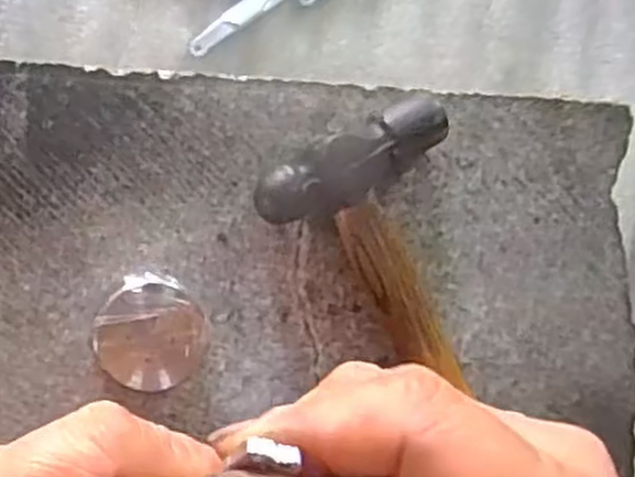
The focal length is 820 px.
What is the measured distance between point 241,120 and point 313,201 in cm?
3.7

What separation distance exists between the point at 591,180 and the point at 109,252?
170mm

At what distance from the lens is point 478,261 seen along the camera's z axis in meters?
0.30

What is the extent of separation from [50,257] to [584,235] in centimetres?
18.6

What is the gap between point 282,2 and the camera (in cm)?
32.4

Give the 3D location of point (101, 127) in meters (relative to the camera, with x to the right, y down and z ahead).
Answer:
(-0.068, -0.035, 0.250)

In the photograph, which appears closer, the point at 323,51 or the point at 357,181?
the point at 357,181

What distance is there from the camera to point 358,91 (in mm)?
280

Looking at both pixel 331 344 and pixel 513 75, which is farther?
pixel 513 75

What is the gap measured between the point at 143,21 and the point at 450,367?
16.7 cm

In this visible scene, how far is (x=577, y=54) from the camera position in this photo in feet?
1.22

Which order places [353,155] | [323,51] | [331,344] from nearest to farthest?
[353,155] < [331,344] < [323,51]

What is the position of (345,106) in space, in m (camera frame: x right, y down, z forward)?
(0.008, -0.044, 0.279)

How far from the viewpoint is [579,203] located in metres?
0.31

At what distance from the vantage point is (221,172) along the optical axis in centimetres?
26.6

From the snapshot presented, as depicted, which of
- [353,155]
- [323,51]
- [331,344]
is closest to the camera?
[353,155]

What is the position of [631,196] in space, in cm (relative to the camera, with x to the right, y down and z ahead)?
(12.8, -1.8, 38.0)

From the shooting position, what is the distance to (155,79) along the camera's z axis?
256 mm

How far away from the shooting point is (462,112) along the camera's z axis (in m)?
0.29

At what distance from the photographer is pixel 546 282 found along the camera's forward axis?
1.010 ft

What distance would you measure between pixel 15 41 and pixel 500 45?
197 mm

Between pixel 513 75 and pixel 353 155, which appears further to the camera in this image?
pixel 513 75

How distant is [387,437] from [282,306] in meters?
0.12
